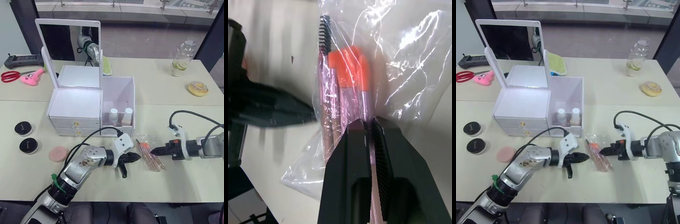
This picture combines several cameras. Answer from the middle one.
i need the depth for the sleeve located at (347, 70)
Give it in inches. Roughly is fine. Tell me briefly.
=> The distance between the lens and the sleeve located at (347, 70) is 4 inches.
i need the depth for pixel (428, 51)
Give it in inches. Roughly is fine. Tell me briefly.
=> The distance between the lens and pixel (428, 51) is 3 inches.
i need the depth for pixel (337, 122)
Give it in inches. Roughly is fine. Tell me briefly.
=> The distance between the lens and pixel (337, 122) is 5 inches.
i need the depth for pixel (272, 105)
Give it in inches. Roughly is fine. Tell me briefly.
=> The distance between the lens and pixel (272, 105) is 6 inches.
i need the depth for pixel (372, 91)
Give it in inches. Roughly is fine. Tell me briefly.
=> The distance between the lens and pixel (372, 91) is 4 inches.
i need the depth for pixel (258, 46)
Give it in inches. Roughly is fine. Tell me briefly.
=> The distance between the lens and pixel (258, 46) is 8 inches.
